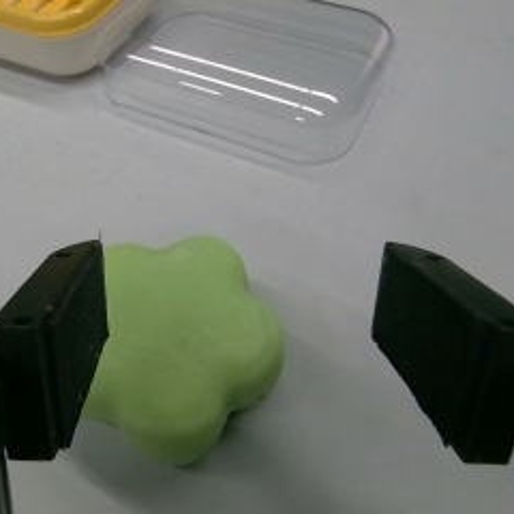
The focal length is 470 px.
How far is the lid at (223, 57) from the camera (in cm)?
25.7
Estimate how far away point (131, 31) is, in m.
0.251
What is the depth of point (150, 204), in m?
0.195
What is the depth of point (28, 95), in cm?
24.0
